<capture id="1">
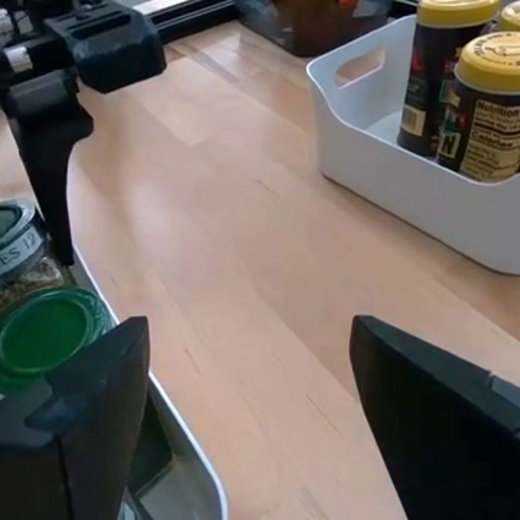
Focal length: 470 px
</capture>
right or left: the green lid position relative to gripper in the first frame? Left
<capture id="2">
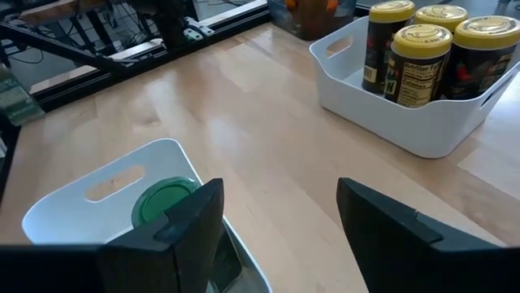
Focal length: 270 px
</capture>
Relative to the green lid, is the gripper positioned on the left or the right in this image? Right
